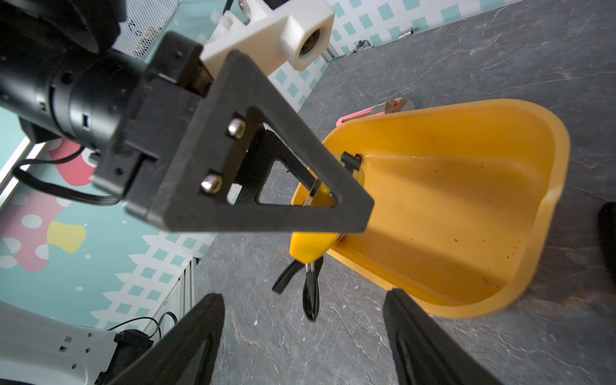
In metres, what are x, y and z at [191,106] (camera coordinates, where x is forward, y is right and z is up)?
(0.083, -0.043, 0.029)

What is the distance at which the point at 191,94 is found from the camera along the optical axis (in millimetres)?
85

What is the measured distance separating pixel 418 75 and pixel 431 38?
8.1cm

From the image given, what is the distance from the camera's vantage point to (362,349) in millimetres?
215

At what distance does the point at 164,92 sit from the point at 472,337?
0.246 metres

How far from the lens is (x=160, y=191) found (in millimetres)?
74

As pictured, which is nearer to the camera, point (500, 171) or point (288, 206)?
point (288, 206)

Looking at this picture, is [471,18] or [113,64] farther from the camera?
[471,18]

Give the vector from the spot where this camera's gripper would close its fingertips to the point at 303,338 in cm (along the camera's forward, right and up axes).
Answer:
(17.1, 0.0, -12.5)

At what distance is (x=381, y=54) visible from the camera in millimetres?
459

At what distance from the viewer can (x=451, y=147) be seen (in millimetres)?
235

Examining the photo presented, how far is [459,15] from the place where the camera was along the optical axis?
14.71 inches

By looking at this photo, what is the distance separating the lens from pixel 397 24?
1.527 feet

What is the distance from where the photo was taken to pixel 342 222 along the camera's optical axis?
9.5 cm

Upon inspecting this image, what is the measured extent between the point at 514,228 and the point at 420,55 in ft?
1.013

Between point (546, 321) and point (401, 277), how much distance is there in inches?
3.89

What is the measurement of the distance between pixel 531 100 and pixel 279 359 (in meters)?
0.392

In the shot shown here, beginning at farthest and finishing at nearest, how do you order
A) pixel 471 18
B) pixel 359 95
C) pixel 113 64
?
pixel 359 95
pixel 471 18
pixel 113 64

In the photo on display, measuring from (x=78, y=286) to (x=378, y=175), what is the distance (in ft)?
2.532

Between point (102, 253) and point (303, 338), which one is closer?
point (303, 338)

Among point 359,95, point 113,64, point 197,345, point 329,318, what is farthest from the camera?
point 359,95

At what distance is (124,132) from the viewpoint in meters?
0.081

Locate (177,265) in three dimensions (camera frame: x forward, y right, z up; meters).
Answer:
(0.654, -0.382, -0.224)

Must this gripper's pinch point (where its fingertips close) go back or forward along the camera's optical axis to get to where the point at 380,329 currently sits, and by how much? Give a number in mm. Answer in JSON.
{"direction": "forward", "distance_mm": 117}

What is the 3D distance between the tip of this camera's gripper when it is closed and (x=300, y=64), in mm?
130

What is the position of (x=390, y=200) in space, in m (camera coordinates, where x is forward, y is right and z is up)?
(0.274, 0.111, -0.016)

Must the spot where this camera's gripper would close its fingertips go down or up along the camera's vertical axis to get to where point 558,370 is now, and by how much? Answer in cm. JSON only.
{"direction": "down", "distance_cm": 5.6}
